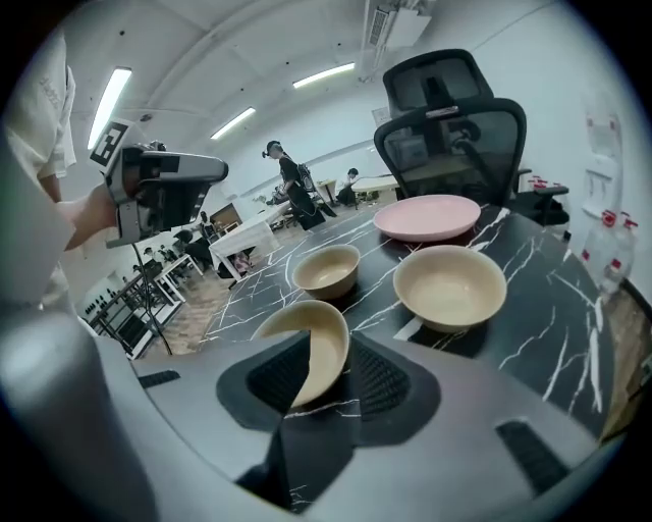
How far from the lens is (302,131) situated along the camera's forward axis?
137.27 inches

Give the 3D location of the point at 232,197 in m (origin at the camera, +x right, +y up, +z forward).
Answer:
(-3.348, 2.182, 4.766)

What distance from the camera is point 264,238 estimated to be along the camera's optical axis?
4.465 feet

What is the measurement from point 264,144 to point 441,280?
529.0 cm

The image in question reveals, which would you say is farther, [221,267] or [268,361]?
[221,267]

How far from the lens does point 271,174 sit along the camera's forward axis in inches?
168.59

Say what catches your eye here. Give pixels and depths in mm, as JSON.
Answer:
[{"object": "pink plate", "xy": [427, 217], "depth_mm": 340}]

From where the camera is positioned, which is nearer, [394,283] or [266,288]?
[394,283]

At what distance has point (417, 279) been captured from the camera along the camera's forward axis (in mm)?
183

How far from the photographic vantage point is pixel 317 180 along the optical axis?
428.2 centimetres

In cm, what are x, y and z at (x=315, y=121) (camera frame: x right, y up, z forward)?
(-31.8, 366.9, 332.5)

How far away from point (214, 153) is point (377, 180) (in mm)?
5809

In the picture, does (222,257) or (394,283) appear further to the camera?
(222,257)

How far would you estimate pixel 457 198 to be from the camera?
1.016ft

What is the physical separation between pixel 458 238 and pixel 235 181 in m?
5.933

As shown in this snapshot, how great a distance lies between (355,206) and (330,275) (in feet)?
11.730

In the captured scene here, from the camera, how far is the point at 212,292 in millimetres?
2438

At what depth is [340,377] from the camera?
134mm
